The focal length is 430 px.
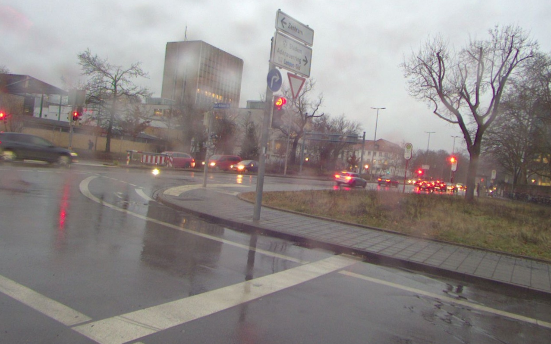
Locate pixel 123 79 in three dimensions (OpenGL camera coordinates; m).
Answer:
(-20.06, 11.77, -56.00)

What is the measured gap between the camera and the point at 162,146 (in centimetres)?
7526

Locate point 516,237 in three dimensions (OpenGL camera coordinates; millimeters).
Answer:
(6589, -1736, -11657)

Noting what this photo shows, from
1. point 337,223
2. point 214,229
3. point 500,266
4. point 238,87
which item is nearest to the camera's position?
point 500,266

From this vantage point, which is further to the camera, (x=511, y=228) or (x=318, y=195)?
(x=318, y=195)

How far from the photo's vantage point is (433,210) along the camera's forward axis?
15.5m

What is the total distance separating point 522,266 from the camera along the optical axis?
28.7 feet

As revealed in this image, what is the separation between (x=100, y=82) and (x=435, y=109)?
138ft

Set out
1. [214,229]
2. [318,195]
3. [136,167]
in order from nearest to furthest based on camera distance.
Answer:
[214,229] → [318,195] → [136,167]

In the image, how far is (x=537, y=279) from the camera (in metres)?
7.76

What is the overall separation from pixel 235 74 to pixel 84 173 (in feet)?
33.2

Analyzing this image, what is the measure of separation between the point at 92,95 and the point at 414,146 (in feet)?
131

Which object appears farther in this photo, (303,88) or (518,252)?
(303,88)

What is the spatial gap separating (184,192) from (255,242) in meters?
7.90

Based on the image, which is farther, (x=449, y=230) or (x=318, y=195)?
(x=318, y=195)

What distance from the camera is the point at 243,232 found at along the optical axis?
10.2 meters

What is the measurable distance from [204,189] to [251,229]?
7.62m

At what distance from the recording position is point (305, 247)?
28.9 feet

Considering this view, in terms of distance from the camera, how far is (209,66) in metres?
10.9

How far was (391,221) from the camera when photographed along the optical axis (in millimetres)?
12939

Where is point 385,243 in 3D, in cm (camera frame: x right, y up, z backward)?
(253, -159, -984)

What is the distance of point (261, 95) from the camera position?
11.2m

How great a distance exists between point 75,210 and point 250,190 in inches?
370
